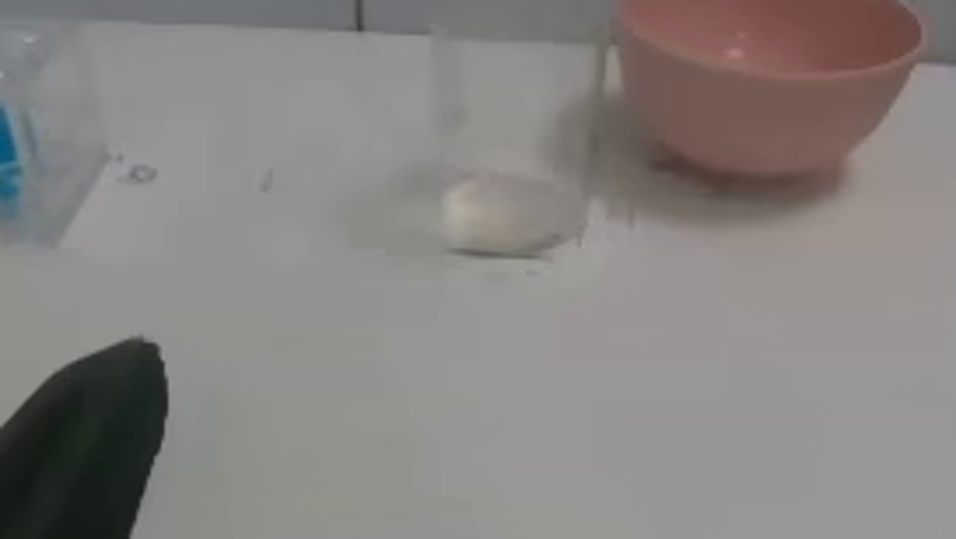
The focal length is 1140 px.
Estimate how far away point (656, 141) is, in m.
0.594
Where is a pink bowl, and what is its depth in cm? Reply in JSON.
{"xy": [712, 26], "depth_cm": 60.3}
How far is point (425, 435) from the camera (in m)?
0.412
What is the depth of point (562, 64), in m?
0.463
